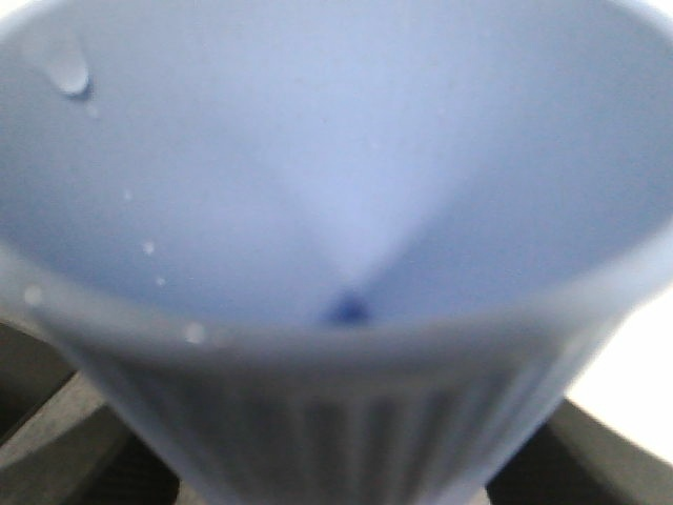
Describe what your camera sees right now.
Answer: A pale blue, cup-like object with a wide rim and ribbed outer sides fills most of the view, very close to the camera. A few droplets cling to its inside, and there is a small dark blue spot near the rim at the front. Behind it are a bright white area and a grey speckled surface, with dark blurry shapes in the lower corners.
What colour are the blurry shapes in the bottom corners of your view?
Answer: Dark grey to black.
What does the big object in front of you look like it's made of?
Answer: It looks like it's made of plastic.
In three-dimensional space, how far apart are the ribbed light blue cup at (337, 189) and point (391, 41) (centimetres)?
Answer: 2.5
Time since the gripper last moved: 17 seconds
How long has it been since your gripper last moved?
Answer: My gripper last moved 17 seconds ago.
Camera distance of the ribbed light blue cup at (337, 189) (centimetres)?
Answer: 8.4
